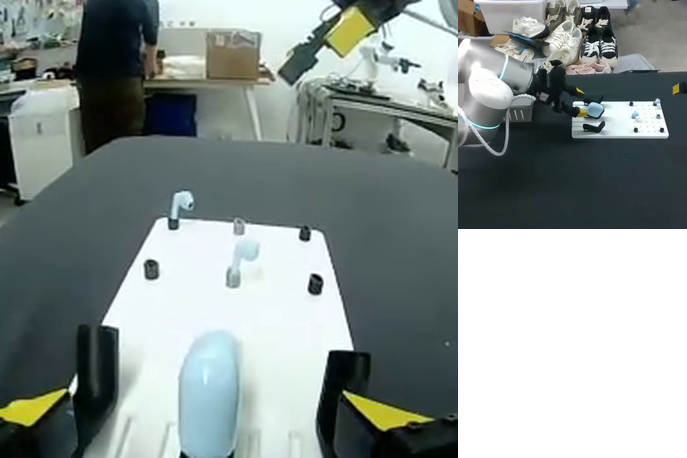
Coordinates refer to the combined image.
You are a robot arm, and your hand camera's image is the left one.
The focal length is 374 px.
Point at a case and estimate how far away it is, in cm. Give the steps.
Position in the image: (211, 395)
Edge pixels: (177, 397), (239, 397)
Apparent size = 239 - 177 = 62 px
Real size ≈ 2.2 cm
Depth = focal length × real size / apparent size = 374 × 2.2 / 62 = 13.3 cm
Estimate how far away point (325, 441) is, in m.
0.15
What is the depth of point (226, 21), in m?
2.53
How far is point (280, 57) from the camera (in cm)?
263.4
